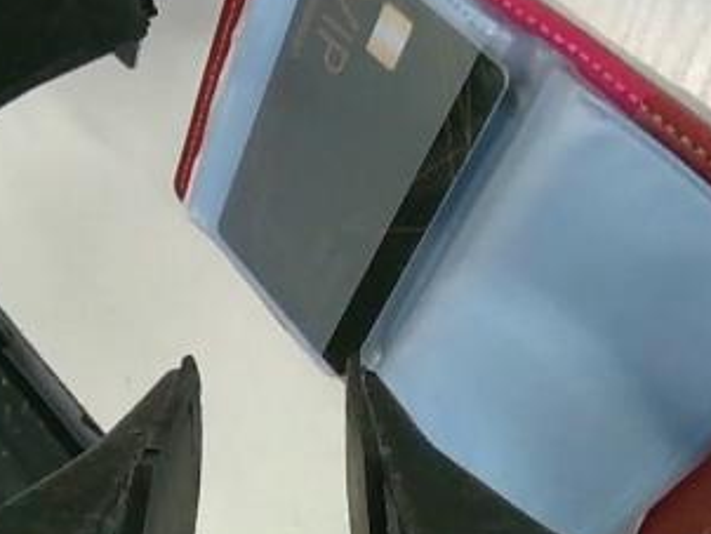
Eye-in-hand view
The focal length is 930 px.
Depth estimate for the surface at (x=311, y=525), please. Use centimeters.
~25.7 cm
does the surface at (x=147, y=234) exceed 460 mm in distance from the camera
No
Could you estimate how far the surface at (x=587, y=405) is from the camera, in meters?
~0.167 m
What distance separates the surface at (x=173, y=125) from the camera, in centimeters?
~25.7 cm
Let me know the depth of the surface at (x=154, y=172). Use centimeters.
~27.0 cm
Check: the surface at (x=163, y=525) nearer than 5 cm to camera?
No
